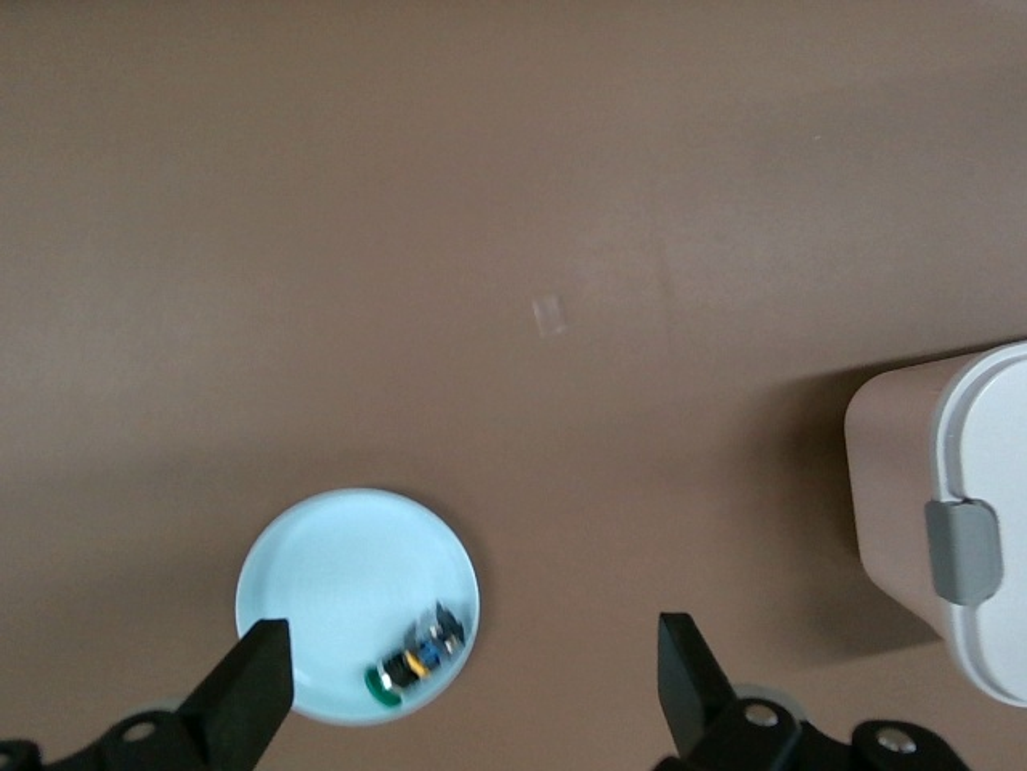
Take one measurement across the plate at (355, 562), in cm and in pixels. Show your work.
Real size ≈ 18.7 cm
Edges: (290, 508), (431, 699)
Size in pixels = √((431 - 290)² + (699 - 508)²) = 237 px
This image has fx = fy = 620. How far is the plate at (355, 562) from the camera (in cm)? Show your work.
Distance = focal length × real size / size in pixels = 620 × 18.7 / 237 = 48.9 cm
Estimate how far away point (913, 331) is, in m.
0.529
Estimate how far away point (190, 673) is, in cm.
49.0
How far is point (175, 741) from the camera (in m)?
0.100
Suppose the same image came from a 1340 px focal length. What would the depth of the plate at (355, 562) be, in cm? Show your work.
Distance = focal length × real size / size in pixels = 1340 × 18.7 / 237 = 105.7 cm
